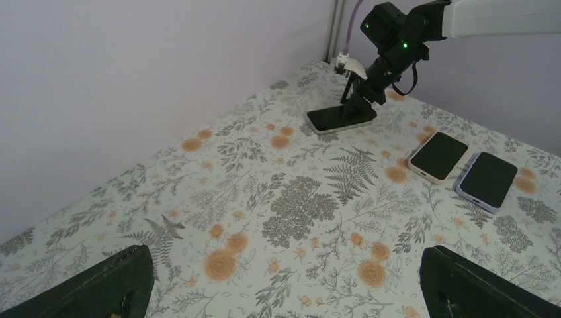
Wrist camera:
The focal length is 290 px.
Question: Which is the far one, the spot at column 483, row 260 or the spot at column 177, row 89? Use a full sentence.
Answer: Comparing the spot at column 177, row 89 and the spot at column 483, row 260, the more distant object is the spot at column 177, row 89.

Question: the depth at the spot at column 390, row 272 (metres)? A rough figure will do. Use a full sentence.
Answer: In camera coordinates, the spot at column 390, row 272 has a depth of 0.42 m.

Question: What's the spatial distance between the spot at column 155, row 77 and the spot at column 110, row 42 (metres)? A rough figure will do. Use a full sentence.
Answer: The real-world distance between the spot at column 155, row 77 and the spot at column 110, row 42 is approximately 0.09 m.

